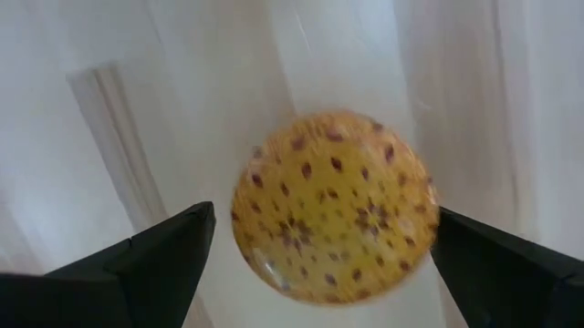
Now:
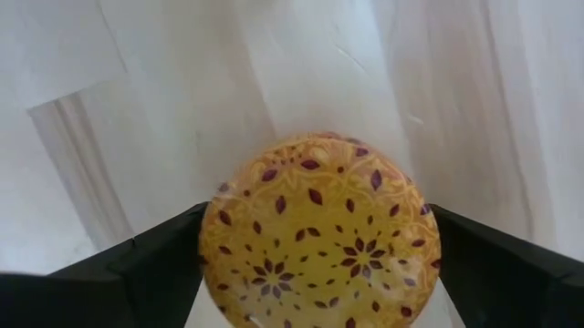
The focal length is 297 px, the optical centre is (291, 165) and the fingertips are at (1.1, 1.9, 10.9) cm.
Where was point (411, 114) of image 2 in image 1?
[420, 100]
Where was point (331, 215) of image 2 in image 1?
[349, 180]
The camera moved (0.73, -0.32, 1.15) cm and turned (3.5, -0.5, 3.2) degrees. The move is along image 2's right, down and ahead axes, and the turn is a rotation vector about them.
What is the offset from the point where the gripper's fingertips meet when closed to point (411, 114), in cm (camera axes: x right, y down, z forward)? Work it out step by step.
In image 1: (420, 100)
Lens distortion: small
Corrected for the turn = (420, 100) rotated by (-3.5, 0.5, -3.2) degrees = (418, 111)
Disparity in x = 418 - 411 = 7 px, too small to triangulate
Depth by eye ≈ 10.4 cm
Right of the camera = (x - centre x) · depth / focal length = (411 - 291) · 10.4 / 297 = 4.2 cm
Down from the camera = (y - centre y) · depth / focal length = (114 - 165) · 10.4 / 297 = -1.8 cm
Offset = (right, down, depth) - fingertips = (4.2, -1.8, 10.4) - (1.1, 1.9, 10.9) = (3.1, -3.7, -0.5) cm
Between the fingers? no
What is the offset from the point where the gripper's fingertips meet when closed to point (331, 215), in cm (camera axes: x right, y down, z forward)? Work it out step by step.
In image 1: (349, 180)
Lens distortion: small
Corrected for the turn = (349, 180) rotated by (-3.5, 0.5, -3.2) degrees = (353, 195)
Disparity in x = 353 - 331 = 22 px
Pixels from centre = 353 - 291 = 62 px
Depth = (focal length · move right - pixels from centre · move ahead) / disparity = (297 · 0.73 - 62 · 1.15) / 22 = (216.81 - 71.3) / 22 = 145.51 / 22 = 6.6 cm
Right of the camera = (x - centre x) · depth / focal length = (331 - 291) · 6.6 / 297 = 0.9 cm
Down from the camera = (y - centre y) · depth / focal length = (215 - 165) · 6.6 / 297 = 1.1 cm
Offset = (right, down, depth) - fingertips = (0.9, 1.1, 6.6) - (1.1, 1.9, 10.9) = (-0.2, -0.8, -4.3) cm
Between the fingers? no
